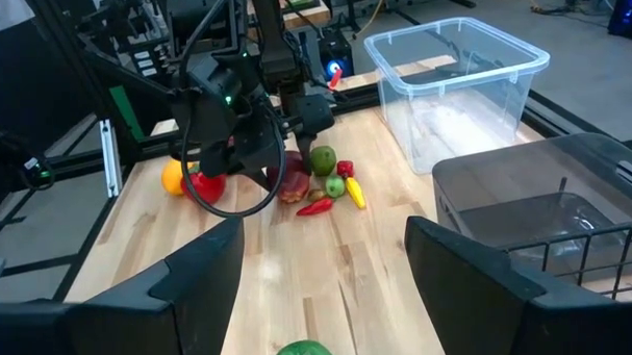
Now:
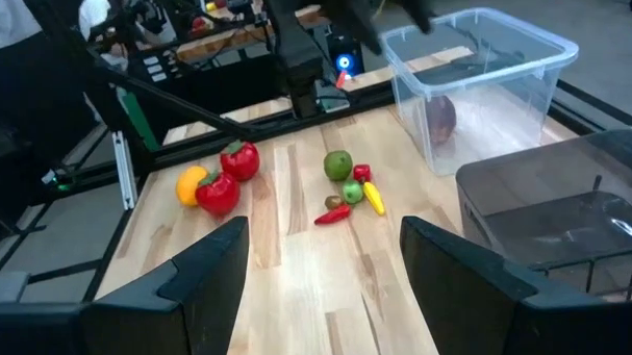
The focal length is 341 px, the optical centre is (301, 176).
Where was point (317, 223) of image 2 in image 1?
[298, 215]
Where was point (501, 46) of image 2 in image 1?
[481, 54]
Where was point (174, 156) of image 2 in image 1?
[161, 147]
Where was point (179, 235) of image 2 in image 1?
[163, 223]
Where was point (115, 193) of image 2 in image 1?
[99, 181]
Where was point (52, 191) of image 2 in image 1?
[35, 177]
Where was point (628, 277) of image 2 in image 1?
[579, 261]
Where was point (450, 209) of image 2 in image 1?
[427, 205]
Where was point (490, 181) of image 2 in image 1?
[465, 178]
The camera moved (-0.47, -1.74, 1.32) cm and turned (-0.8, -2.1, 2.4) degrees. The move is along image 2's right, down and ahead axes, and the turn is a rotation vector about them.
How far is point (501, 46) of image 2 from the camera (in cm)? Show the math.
In image 1: (481, 54)
Lens distortion: small
Corrected for the turn = (481, 54) rotated by (0.8, 2.1, -2.4) degrees = (493, 38)
Parallax in x = 493 - 501 = -8 px, too small to triangulate
Depth by eye: about 51.4 cm
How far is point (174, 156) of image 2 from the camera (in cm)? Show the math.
In image 1: (161, 147)
Lens distortion: small
Corrected for the turn = (161, 147) rotated by (0.8, 2.1, -2.4) degrees = (174, 148)
Parallax in y = 148 - 156 = -8 px, too small to triangulate
Depth by eye: about 71.8 cm
